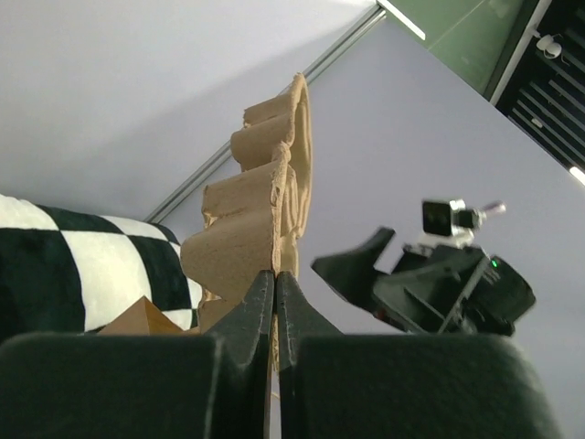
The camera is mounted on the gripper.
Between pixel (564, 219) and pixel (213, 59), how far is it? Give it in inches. 31.5in
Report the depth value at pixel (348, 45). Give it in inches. 40.0in
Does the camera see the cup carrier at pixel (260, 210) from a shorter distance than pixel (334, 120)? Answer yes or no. Yes
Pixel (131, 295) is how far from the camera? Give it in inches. 25.0in
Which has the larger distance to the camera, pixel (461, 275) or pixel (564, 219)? Pixel (564, 219)
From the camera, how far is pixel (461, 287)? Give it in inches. 14.5in
